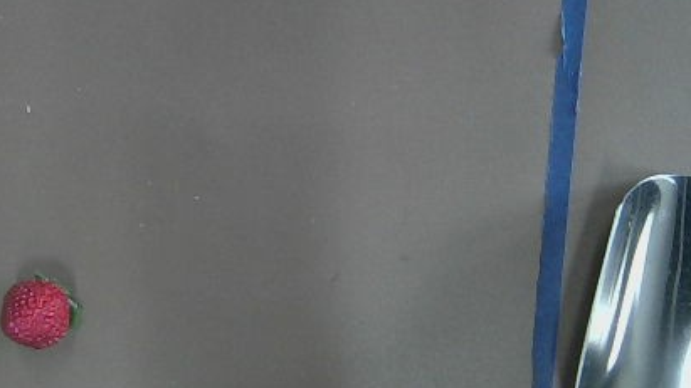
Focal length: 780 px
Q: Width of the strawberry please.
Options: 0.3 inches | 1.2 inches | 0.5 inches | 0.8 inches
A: 1.2 inches
